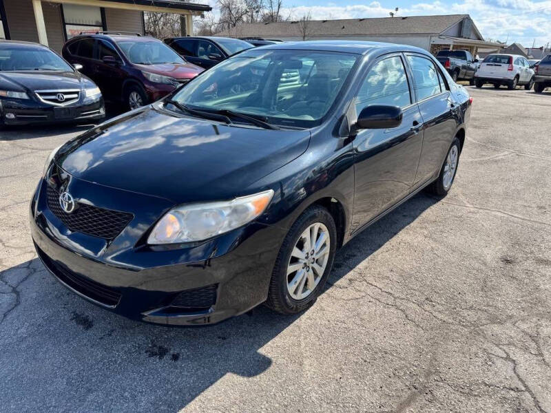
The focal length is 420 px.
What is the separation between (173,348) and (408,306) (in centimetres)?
162

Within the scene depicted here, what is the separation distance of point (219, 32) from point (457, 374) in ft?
203

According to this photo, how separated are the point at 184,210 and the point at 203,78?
6.83 ft

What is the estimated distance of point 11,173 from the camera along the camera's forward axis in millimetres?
5164

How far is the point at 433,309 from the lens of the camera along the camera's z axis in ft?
9.65

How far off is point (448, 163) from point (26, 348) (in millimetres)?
4523

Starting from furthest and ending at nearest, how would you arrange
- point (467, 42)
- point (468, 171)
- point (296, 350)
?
point (467, 42)
point (468, 171)
point (296, 350)

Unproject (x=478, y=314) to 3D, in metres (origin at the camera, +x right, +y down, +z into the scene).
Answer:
(1.41, 0.75, 2.91)

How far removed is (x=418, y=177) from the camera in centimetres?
414

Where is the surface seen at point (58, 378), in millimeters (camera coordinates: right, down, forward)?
(-1133, 903, 2193)

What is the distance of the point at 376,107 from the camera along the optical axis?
113 inches

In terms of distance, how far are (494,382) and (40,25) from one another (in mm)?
16272

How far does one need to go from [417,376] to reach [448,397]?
185 mm

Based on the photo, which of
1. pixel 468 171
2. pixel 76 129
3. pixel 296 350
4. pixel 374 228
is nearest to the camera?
pixel 296 350

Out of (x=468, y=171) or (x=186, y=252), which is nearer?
(x=186, y=252)

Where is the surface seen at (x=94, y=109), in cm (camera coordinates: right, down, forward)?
(-322, -172, 746)

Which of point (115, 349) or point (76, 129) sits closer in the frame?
point (115, 349)

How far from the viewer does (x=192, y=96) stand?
11.8 ft

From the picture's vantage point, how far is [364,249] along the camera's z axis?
148 inches

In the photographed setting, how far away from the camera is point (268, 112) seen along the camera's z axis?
3.11m

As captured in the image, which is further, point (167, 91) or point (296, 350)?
point (167, 91)

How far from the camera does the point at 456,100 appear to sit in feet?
15.8

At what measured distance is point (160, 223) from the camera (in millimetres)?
2096
